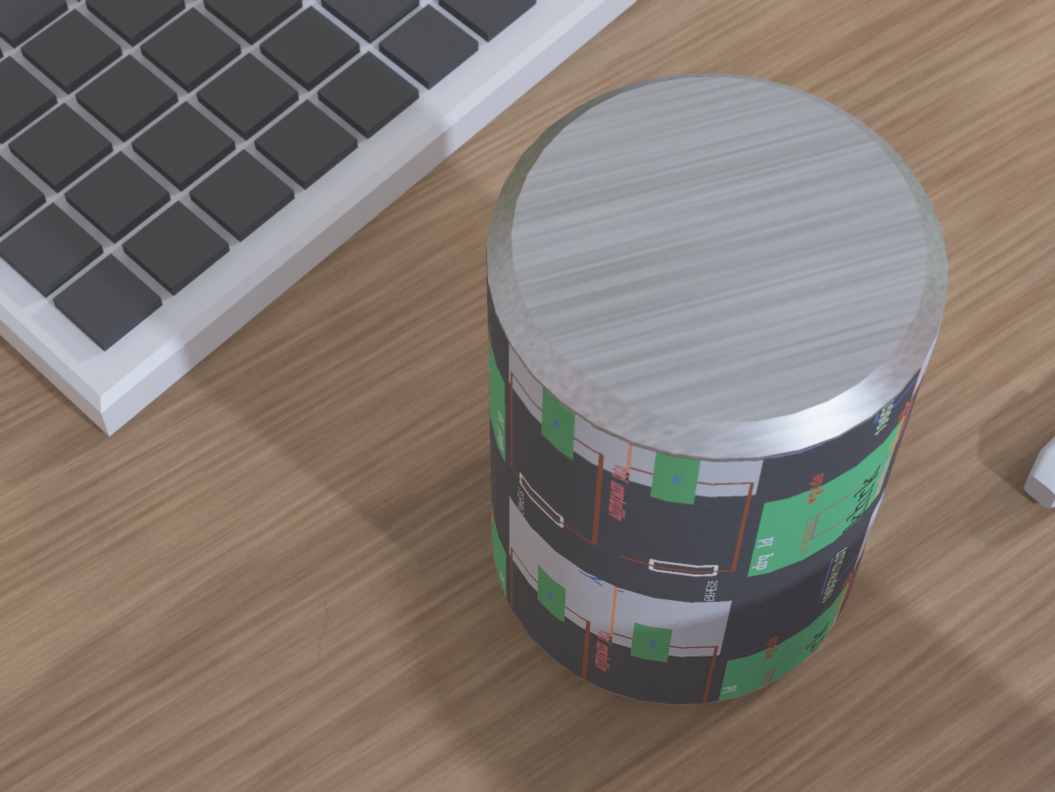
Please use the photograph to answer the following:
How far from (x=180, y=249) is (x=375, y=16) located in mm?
75

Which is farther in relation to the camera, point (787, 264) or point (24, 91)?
point (24, 91)

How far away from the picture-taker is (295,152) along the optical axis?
0.451 metres

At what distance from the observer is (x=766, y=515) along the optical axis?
33.1 centimetres

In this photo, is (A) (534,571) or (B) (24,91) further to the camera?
(B) (24,91)

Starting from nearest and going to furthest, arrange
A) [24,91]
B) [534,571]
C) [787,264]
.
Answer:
[787,264], [534,571], [24,91]

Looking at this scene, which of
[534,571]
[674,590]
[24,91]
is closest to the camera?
[674,590]

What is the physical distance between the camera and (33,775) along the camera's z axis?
1.304 feet

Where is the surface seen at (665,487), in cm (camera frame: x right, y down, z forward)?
(2.2, 1.4, 32.3)

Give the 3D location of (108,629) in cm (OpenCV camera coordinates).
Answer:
(-8.4, 4.7, 41.3)

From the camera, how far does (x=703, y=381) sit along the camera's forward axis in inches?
12.39

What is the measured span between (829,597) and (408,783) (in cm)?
8.8

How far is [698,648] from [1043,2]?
20.6 cm

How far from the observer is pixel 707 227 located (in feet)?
1.079

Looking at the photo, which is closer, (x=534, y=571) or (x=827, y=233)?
(x=827, y=233)

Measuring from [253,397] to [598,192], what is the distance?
0.132 m

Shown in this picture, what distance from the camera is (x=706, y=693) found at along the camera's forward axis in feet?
1.300

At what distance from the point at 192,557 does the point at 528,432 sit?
11.1 centimetres

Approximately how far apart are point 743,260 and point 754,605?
2.73 inches

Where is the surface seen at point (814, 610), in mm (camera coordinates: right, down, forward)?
(53, 40, 381)

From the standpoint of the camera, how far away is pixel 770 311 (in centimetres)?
32.1

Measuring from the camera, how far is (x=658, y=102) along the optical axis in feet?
1.120

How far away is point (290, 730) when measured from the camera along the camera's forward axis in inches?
15.84
